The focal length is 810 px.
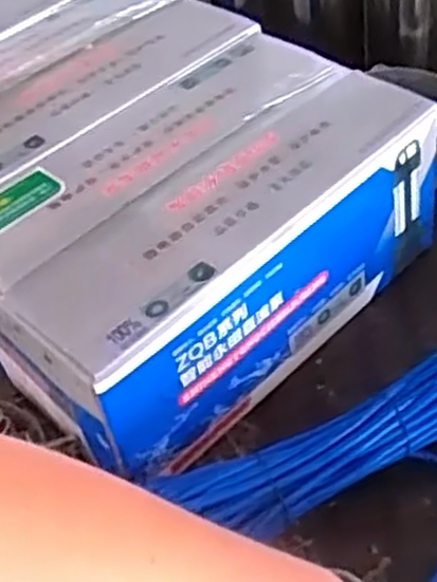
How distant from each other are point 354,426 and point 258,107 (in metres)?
0.301

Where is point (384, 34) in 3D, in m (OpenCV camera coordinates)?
(0.206, -0.319, 0.981)

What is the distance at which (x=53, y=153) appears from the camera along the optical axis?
2.369 feet

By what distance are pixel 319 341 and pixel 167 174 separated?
0.680 feet

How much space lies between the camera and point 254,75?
0.773m

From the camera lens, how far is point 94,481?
0.314m

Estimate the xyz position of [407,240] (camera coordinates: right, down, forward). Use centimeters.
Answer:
(18.4, -4.9, 77.9)

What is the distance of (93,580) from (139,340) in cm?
28.5

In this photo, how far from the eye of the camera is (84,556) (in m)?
0.289

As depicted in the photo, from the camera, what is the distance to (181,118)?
0.739 m

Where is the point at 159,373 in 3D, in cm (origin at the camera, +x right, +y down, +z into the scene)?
(-4.3, 6.0, 59.6)

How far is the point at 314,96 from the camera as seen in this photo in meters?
0.732

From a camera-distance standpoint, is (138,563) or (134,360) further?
(134,360)

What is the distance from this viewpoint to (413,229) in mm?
772

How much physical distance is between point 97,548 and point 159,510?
0.128 ft

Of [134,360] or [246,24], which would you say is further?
[246,24]

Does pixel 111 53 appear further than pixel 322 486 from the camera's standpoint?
Yes

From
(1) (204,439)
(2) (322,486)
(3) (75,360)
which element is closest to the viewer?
(3) (75,360)

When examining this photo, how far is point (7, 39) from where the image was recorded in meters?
0.903

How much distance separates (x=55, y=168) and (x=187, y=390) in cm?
23.2

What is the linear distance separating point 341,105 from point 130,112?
0.197 metres

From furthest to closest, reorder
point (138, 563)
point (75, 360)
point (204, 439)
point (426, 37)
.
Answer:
point (426, 37) → point (204, 439) → point (75, 360) → point (138, 563)

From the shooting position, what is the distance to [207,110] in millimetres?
740
